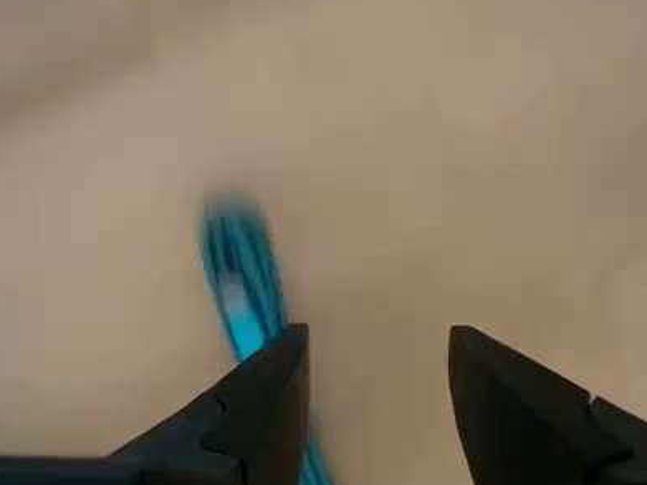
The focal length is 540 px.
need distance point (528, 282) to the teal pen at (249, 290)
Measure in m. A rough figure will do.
0.10 meters
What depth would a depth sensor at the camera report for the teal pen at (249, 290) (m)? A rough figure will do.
0.18 meters
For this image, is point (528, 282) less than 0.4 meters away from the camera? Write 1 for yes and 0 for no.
1
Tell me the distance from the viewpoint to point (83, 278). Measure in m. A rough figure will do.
0.18 meters
